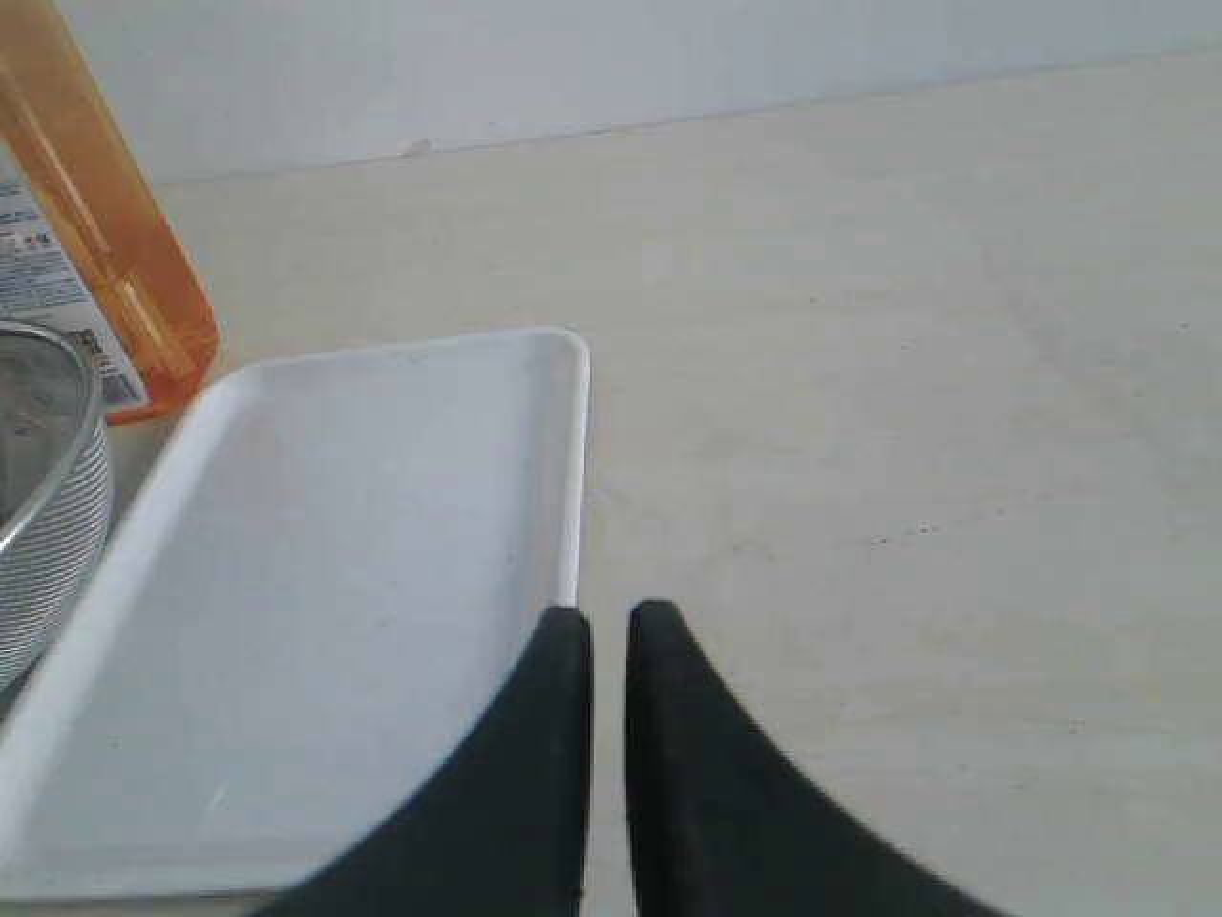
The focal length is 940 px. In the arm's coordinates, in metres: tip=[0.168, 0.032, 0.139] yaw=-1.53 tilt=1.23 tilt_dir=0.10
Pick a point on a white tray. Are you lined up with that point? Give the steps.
White tray: pixel (340, 553)
Going straight down, the gripper lands: below the picture
Error right in the picture ~ -0.135 m
Error up in the picture ~ 0.188 m
Picture right, in the arm's axes = (cos(yaw), sin(yaw)) = (cos(-1.53), sin(-1.53)) = (0.041, -0.999)
Picture up, in the arm's axes = (-sin(yaw), cos(yaw)) = (0.999, 0.041)
Move = error right * picture right + error up * picture up = -0.135 * (0.041, -0.999) + 0.188 * (0.999, 0.041) = (0.182, 0.143) m
New position = tip + move = (0.168, 0.032) + (0.182, 0.143) = (0.350, 0.175) m
Distance to move = sqrt(0.182**2 + 0.143**2) = 0.231 m
Lined up (within 0.02 m)? 0.231 >= 0.02, so no
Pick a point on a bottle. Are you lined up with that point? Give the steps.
Bottle: pixel (96, 268)
Going straight down, the gripper lands: below the picture
Error right in the picture ~ -0.240 m
Error up in the picture ~ 0.295 m
Picture right, in the arm's axes = (cos(yaw), sin(yaw)) = (cos(-1.53), sin(-1.53)) = (0.041, -0.999)
Picture up, in the arm's axes = (-sin(yaw), cos(yaw)) = (0.999, 0.041)
Move = error right * picture right + error up * picture up = -0.240 * (0.041, -0.999) + 0.295 * (0.999, 0.041) = (0.285, 0.252) m
New position = tip + move = (0.168, 0.032) + (0.285, 0.252) = (0.453, 0.284) m
Distance to move = sqrt(0.285**2 + 0.252**2) = 0.380 m
Lined up (within 0.02 m)? 0.380 >= 0.02, so no
